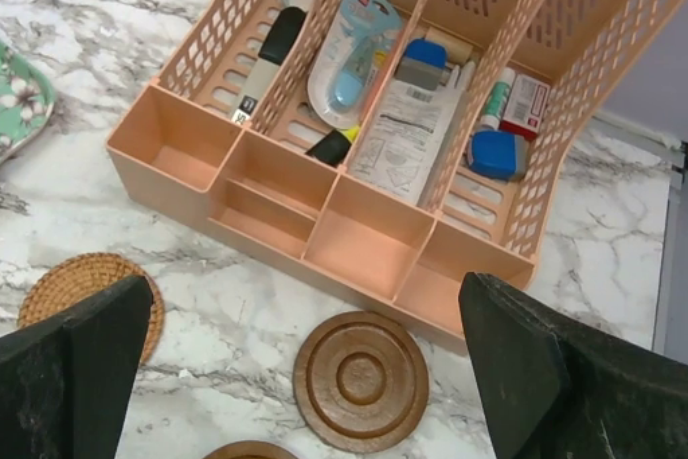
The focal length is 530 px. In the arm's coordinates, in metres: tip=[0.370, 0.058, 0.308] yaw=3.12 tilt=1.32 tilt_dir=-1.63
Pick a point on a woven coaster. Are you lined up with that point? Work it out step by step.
Woven coaster: pixel (79, 276)
Going straight down, the gripper lands at: (261, 400)
Gap right in the image ≈ -0.148 m
Gap up in the image ≈ 0.092 m
Image right, in the arm's axes = (cos(yaw), sin(yaw)) = (cos(3.12), sin(3.12)) = (-1.000, 0.022)
Image up, in the arm's axes = (-sin(yaw), cos(yaw)) = (-0.022, -1.000)
Move = gap right · image right + gap up · image up = -0.148 · (-1.000, 0.022) + 0.092 · (-0.022, -1.000) = (0.146, -0.095) m
New position = tip + move = (0.370, 0.058) + (0.146, -0.095) = (0.516, -0.037) m
Length of the move = √(0.146² + (-0.095)²) = 0.174 m
Lined up (within 0.02 m)? 0.174 ≥ 0.02, so no
